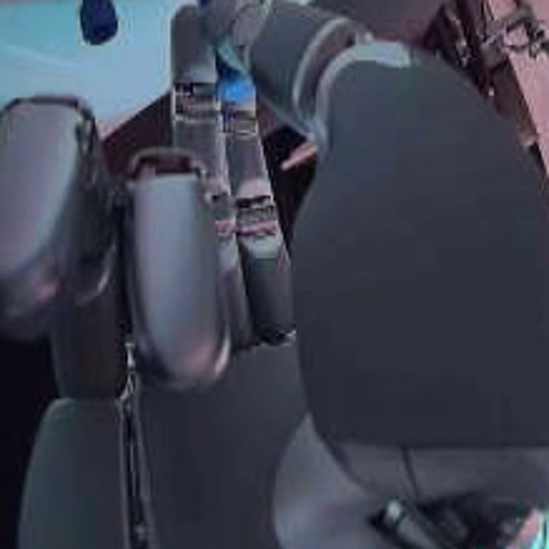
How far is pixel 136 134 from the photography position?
11.42 inches

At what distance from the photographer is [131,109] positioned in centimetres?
22.7

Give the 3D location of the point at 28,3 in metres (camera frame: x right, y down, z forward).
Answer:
(-0.092, -0.068, 0.086)

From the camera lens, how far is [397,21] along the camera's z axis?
0.32 metres

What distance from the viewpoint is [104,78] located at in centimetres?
16.5

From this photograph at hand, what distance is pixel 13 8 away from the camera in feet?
0.28

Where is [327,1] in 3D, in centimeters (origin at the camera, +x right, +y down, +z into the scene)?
(3.7, -15.7, 20.6)

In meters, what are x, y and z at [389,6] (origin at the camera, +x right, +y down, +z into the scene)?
(0.114, -0.207, 0.270)

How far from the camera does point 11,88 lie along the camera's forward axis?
12.4cm

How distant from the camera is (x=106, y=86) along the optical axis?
0.18m

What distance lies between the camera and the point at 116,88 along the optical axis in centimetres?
18.6

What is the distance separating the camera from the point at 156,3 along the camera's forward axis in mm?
125
